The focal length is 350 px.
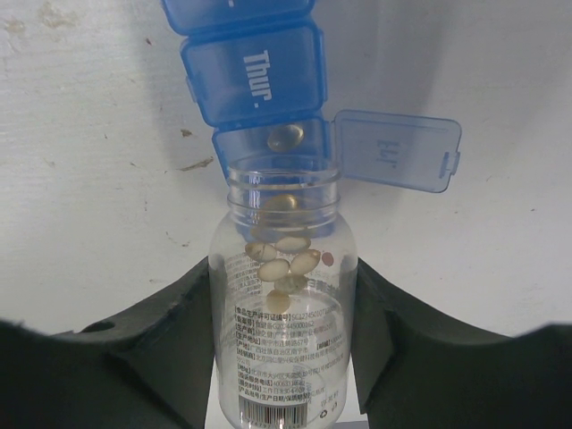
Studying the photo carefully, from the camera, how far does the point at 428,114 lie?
0.450ft

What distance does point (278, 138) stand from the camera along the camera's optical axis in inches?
4.47

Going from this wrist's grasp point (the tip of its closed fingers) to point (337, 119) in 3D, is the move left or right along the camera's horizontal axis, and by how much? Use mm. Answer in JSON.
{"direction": "right", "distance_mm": 18}

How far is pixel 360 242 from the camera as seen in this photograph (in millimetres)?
196

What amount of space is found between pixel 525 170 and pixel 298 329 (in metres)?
0.134

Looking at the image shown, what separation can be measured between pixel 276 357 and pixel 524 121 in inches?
5.33

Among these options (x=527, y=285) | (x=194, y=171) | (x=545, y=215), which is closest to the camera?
(x=194, y=171)

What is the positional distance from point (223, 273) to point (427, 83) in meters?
0.100

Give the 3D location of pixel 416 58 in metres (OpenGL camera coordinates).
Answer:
(0.045, 0.055, -0.120)

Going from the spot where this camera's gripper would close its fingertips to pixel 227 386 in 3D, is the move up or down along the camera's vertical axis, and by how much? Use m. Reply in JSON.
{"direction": "down", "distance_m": 0.039}

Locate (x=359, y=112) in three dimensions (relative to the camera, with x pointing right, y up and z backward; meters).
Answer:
(0.028, 0.041, -0.135)

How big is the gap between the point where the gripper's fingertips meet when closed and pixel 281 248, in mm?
45

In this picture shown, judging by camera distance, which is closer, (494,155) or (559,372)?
(559,372)

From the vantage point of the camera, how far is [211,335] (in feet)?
0.385

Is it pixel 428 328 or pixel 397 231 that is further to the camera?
pixel 397 231

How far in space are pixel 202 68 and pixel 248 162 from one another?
31 millimetres

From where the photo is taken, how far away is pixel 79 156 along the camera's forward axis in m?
0.143

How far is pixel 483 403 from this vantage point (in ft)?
0.161

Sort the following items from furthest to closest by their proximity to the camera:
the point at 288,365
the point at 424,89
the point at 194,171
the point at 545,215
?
the point at 545,215
the point at 194,171
the point at 424,89
the point at 288,365

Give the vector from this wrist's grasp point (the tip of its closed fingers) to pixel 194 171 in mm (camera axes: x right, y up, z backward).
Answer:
(-39, 38, -2)

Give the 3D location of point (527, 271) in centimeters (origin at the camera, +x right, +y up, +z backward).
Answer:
(15.9, -3.6, -22.8)

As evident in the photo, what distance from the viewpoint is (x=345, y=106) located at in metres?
0.133

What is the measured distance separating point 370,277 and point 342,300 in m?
0.012

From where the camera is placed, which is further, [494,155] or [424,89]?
[494,155]

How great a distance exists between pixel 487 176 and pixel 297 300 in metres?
0.118

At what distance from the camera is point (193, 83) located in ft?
0.326

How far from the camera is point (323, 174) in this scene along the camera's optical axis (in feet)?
0.354
